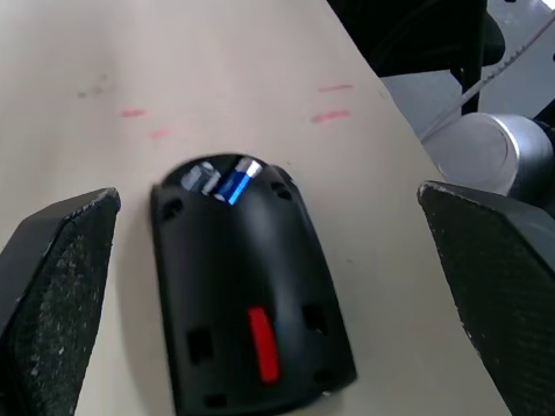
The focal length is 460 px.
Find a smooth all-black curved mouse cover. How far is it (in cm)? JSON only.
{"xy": [258, 346], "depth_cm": 13.6}
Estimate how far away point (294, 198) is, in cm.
17.8
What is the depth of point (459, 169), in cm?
42.1
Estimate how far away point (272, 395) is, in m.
0.129
